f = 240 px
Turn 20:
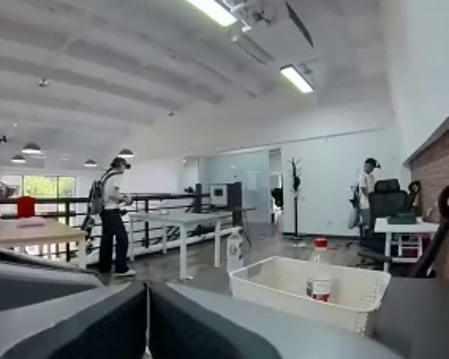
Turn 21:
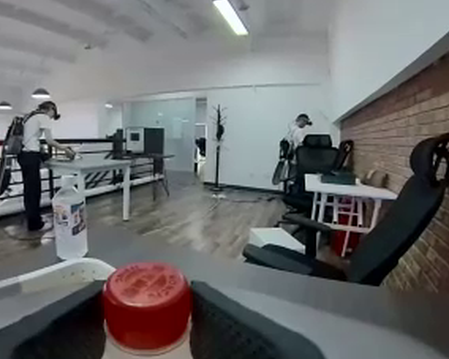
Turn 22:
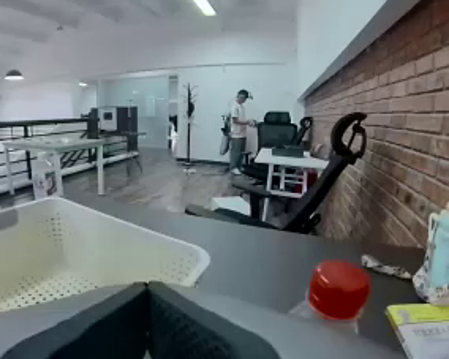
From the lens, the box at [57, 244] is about 41 cm away.
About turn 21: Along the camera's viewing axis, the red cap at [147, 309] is 8 cm out.
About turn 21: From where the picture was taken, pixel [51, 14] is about 328 cm away.
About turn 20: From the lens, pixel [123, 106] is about 577 cm away.
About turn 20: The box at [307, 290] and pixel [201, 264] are 317 cm apart.
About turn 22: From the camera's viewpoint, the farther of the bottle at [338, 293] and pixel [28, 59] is pixel [28, 59].
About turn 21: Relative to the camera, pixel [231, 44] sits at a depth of 471 cm.
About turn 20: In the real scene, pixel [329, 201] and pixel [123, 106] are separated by 544 cm, point to point.
